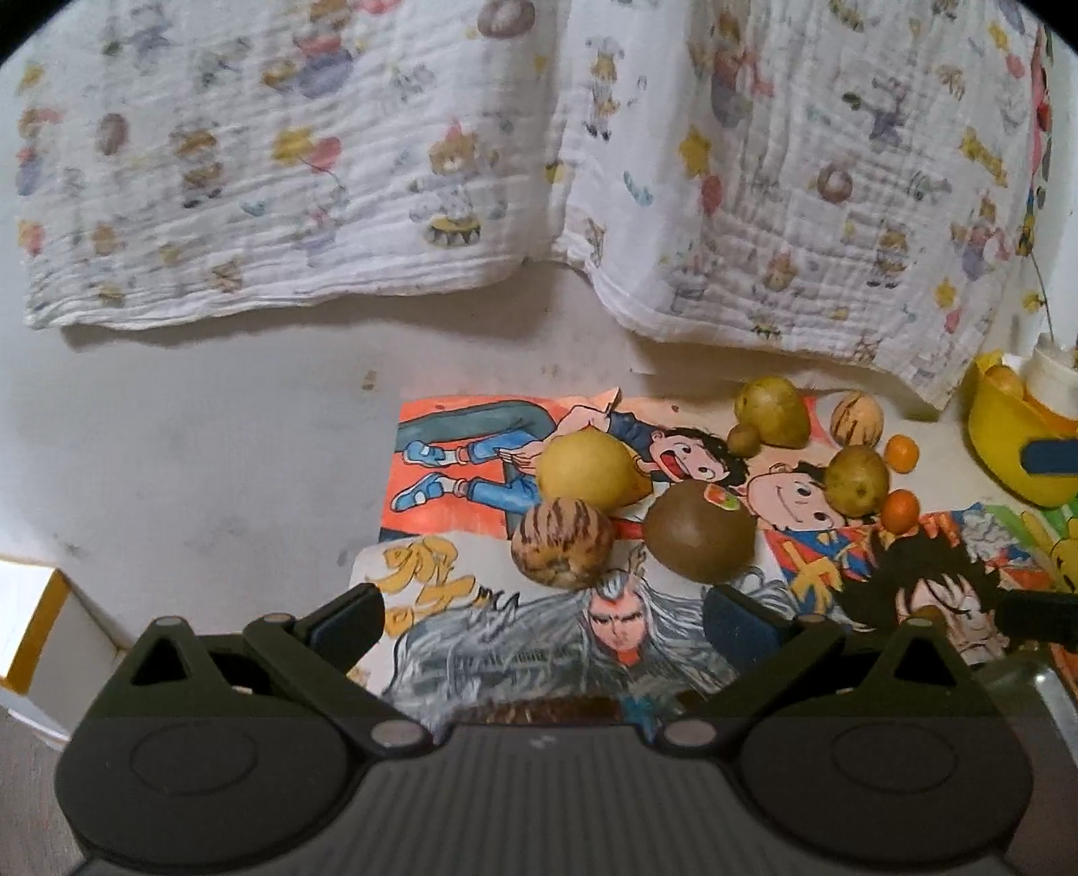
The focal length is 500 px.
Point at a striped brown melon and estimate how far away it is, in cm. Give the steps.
Position in the image: (563, 543)
Endpoints: (514, 533), (612, 552)
Apparent size = √((612 − 514)² + (552 − 533)²) = 100 px
True size ≈ 5.1 cm
Distance = focal length × true size ÷ apparent size = 500 × 5.1 ÷ 100 = 25.5 cm
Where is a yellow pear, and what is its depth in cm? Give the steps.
Position in the image: (587, 472)
Endpoints: (567, 433), (610, 514)
Apparent size = √((610 − 567)² + (514 − 433)²) = 92 px
True size ≈ 5.4 cm
Distance = focal length × true size ÷ apparent size = 500 × 5.4 ÷ 92 = 29.3 cm
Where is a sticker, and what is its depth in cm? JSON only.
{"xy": [722, 496], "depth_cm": 26.1}
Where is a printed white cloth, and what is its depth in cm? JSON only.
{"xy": [472, 169], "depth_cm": 26.3}
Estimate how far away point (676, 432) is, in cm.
39.5
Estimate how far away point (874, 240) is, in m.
0.32
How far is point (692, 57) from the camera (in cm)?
20.1
